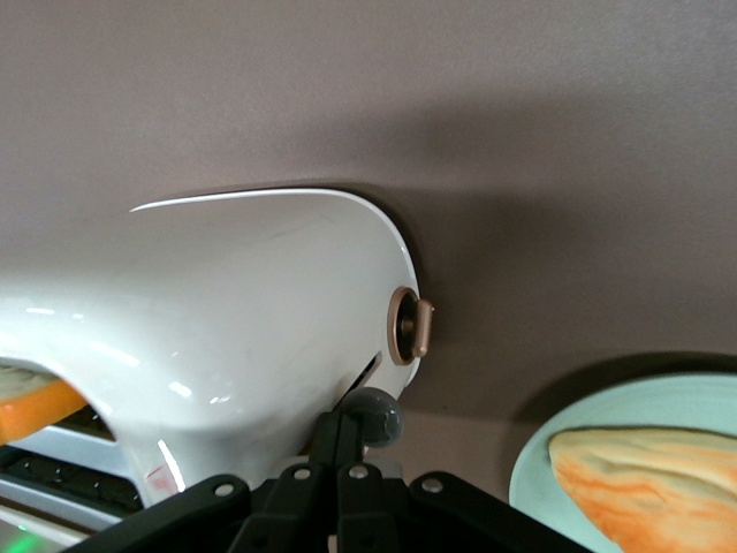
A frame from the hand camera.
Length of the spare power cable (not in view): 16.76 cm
1. Is the spot at x=153, y=171 in front of the tan dial at x=409, y=326, as seen from the camera? Answer in JSON.
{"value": false}
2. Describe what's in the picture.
A glossy white toaster with a bronze-coloured knob and a bread-like item in it sits on a grey-brown surface, with another bread-like piece on a pale green plate to the right and a black gripper at the bottom.
3. Length of the straight line joining the tan dial at x=409, y=326 and the spot at x=489, y=388? I need it in meters. Answer in JSON.
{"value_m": 0.083}
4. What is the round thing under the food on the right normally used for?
Holding or serving food
5. What depth would a depth sensor at the camera report for the spot at x=384, y=242? I need it in meters. Answer in JSON.
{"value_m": 0.221}
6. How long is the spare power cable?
16.76 cm
7. Find the distance between the spot at x=384, y=242 and the point at x=371, y=418. I need it in meters. Answer in JSON.
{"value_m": 0.092}
